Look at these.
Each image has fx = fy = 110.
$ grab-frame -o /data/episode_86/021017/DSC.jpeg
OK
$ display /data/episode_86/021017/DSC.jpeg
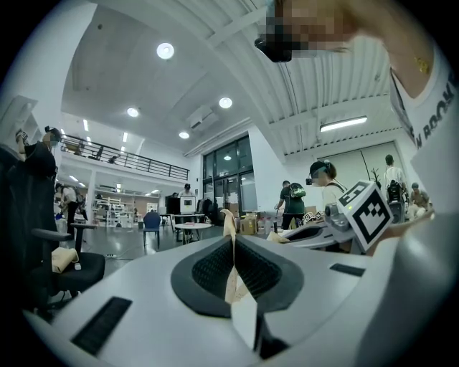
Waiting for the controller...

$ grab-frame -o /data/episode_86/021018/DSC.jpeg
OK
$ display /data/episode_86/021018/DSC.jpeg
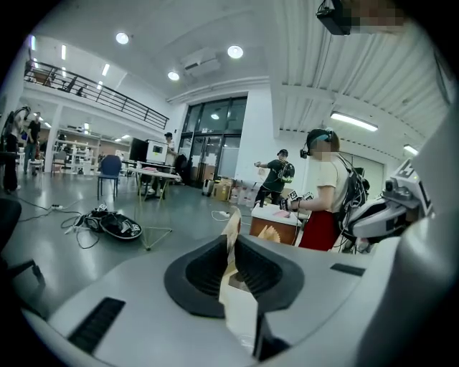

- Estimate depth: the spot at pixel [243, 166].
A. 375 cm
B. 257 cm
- A.
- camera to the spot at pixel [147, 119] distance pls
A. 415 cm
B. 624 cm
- A.
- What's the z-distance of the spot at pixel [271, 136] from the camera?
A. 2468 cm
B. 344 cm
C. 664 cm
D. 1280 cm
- B.
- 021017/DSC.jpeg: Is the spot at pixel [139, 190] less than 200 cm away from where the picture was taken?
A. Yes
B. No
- B.
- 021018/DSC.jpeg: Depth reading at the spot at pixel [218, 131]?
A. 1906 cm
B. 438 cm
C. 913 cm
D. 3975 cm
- B.
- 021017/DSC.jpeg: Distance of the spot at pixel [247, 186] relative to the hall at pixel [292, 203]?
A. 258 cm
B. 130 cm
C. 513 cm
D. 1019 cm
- A.
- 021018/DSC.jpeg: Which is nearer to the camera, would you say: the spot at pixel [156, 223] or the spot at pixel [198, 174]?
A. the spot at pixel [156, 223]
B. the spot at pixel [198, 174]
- A.
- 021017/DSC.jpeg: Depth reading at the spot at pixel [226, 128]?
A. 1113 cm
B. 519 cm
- B.
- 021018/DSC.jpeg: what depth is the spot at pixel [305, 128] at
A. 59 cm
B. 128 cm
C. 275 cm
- C.
